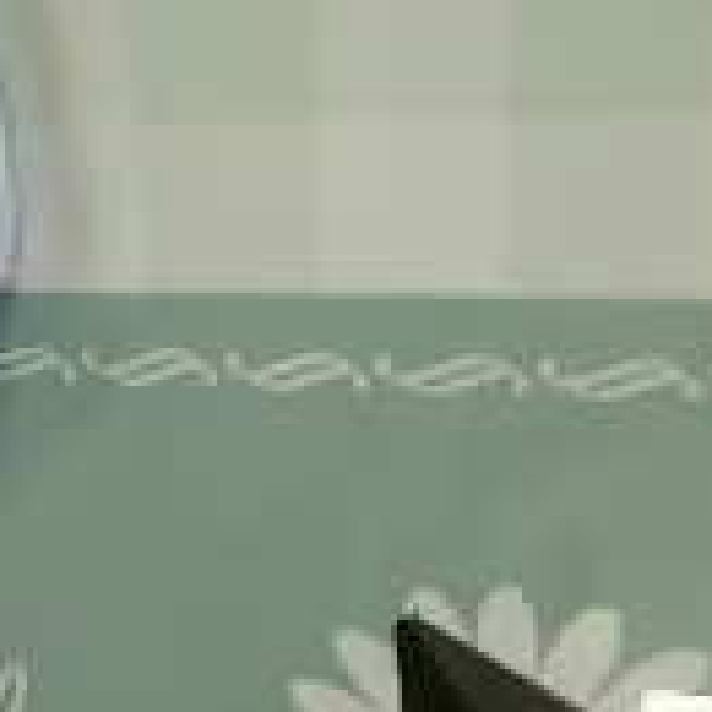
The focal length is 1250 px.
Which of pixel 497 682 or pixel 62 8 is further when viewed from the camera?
pixel 62 8

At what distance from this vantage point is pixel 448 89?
0.888 ft

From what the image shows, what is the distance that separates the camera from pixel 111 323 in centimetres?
29.6

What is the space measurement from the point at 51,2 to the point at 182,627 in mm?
158

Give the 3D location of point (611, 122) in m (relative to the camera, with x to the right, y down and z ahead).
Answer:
(0.052, -0.048, 0.269)

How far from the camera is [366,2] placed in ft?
0.877

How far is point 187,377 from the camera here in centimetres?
29.8

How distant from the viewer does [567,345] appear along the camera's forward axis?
284 millimetres

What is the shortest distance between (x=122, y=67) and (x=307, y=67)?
4.2 centimetres

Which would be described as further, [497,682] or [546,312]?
[546,312]

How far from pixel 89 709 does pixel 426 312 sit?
0.147 meters

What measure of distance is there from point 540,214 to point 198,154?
0.249 feet

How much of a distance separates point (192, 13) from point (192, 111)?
0.021 metres

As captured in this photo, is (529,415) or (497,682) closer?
(497,682)

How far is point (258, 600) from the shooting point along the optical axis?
12.39 inches

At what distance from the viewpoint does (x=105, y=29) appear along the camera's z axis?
10.81 inches

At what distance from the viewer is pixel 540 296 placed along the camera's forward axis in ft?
0.924

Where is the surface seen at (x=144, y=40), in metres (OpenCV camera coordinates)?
(-0.047, -0.070, 0.274)

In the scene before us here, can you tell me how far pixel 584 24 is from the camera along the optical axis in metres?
0.264

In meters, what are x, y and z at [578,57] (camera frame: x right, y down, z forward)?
(0.045, -0.061, 0.266)

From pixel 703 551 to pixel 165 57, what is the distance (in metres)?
0.164
